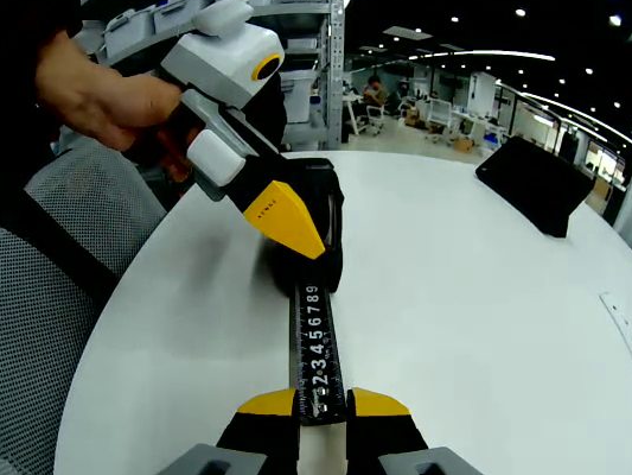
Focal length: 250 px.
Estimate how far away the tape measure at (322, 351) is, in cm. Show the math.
Physical size ≈ 2.1 cm
Endpoints: (297, 355), (337, 350)
Size in pixels = sqrt((337 - 297)^2 + (355 - 350)^2) = 40 px
Depth = focal length * physical size / size in pixels = 250 * 2.1 / 40 = 13.1 cm
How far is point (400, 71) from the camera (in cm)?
432.1
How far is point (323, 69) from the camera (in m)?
1.021
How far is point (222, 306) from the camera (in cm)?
17.7
